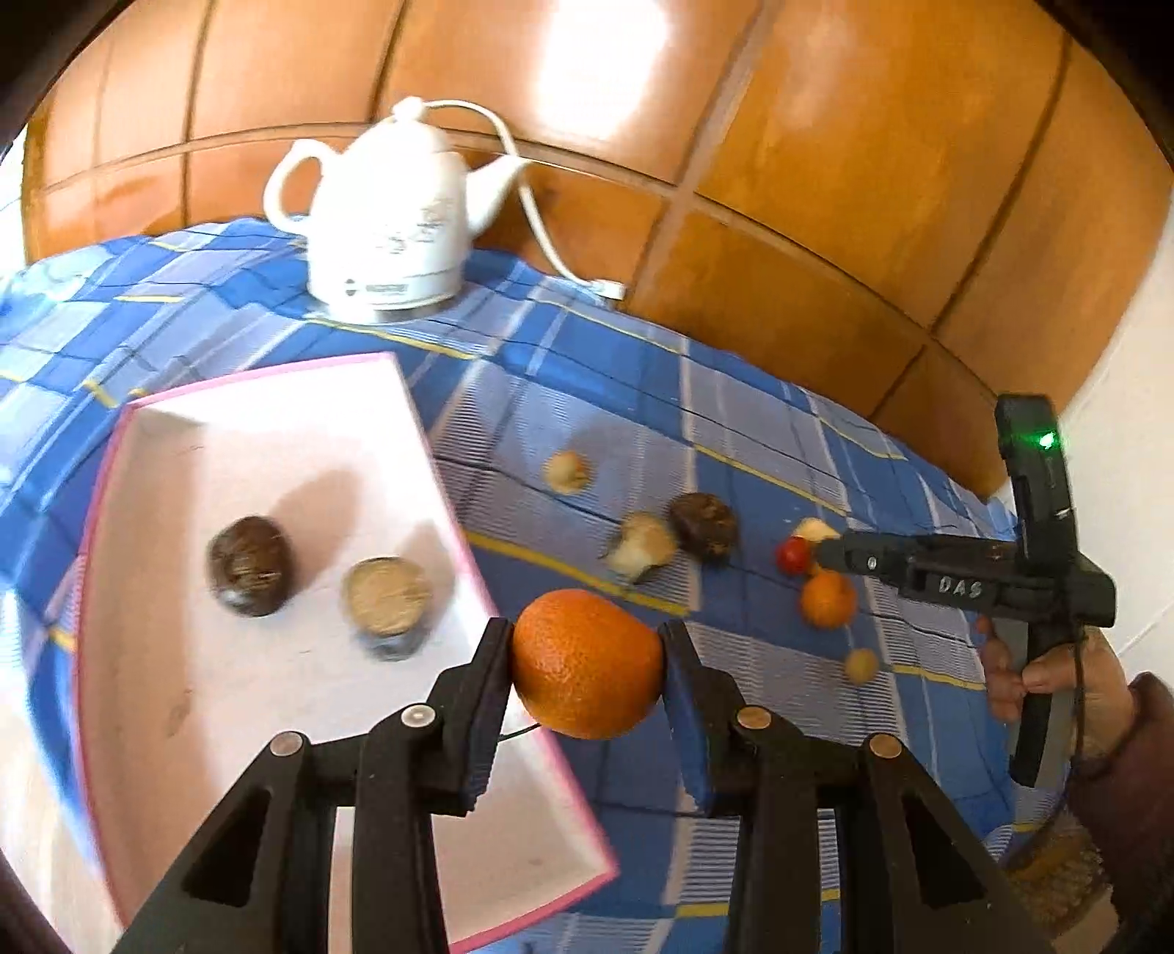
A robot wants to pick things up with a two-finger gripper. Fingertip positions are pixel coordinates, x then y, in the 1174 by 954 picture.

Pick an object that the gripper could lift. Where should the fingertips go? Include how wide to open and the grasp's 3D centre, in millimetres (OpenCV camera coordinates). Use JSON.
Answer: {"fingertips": [[823, 671], [883, 669]], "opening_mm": 68, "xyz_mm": [177, 103, 242]}

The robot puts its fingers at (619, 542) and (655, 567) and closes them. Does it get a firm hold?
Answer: No

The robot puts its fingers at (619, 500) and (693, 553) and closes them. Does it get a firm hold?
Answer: No

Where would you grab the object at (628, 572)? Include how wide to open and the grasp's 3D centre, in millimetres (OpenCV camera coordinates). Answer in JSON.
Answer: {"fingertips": [[597, 526], [677, 583]], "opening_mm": 54, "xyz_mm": [29, 24, 246]}

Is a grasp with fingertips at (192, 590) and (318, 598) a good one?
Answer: Yes

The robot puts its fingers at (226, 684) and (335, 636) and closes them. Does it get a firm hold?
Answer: No

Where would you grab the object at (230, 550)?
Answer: [[202, 612], [312, 547]]

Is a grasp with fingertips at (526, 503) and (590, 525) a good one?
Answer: No

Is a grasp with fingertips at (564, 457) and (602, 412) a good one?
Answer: No

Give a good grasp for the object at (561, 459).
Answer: [[533, 476], [593, 493]]

